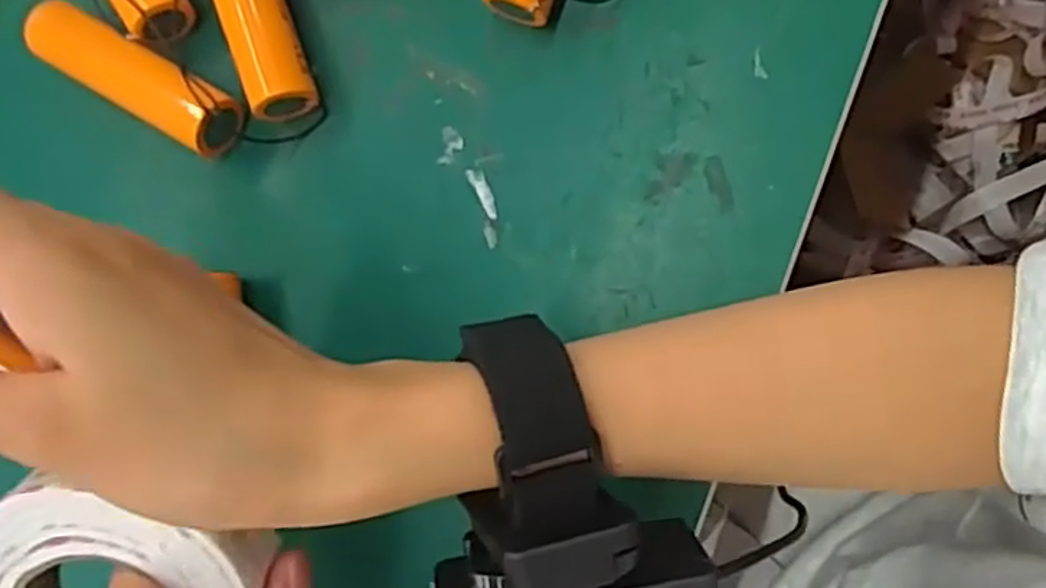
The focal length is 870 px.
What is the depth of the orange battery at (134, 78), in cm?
29.3
